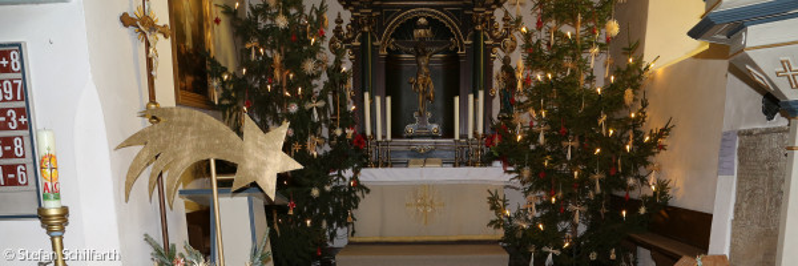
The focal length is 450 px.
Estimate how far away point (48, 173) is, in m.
1.547
